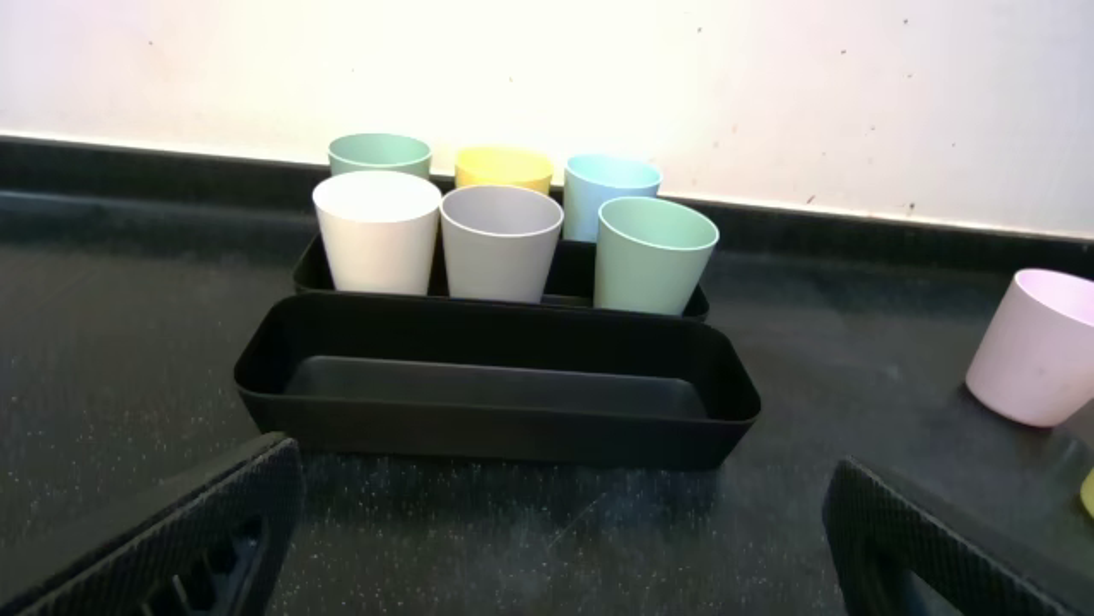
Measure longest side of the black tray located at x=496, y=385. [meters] It's about 0.262 meters long.
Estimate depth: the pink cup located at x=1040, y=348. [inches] I'd say 13.2 inches.
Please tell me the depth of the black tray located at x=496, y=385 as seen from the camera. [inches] 13.2 inches or so.
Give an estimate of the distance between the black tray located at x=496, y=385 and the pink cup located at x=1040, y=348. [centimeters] Approximately 33.3 centimeters.
